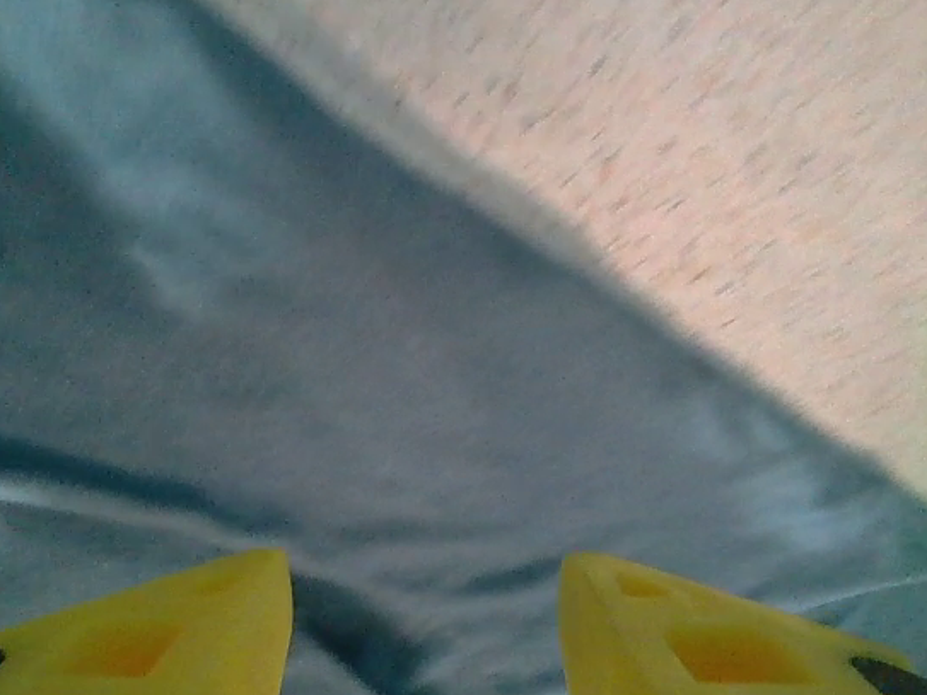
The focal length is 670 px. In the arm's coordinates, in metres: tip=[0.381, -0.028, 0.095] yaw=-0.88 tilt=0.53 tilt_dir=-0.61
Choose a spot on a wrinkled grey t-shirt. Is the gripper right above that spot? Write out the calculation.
Wrinkled grey t-shirt: at (296, 359)
Spot straight below the gripper: (261, 385)
Gap right in the image ≈ 0.009 m
Gap up in the image ≈ 0.004 m
Image right, in the arm's axes = (cos(yaw), sin(yaw)) = (cos(-0.88), sin(-0.88)) = (0.637, -0.771)
Image up, in the arm's axes = (-sin(yaw), cos(yaw)) = (0.771, 0.637)
Move = gap right * image right + gap up * image up = 0.009 * (0.637, -0.771) + 0.004 * (0.771, 0.637) = (0.009, -0.004) m
New position = tip + move = (0.381, -0.028) + (0.009, -0.004) = (0.390, -0.032) m
Length of the move = sqrt(0.009^2 + (-0.004)^2) = 0.010 m
Lined up (within 0.02 m)? 0.010 < 0.02, so yes
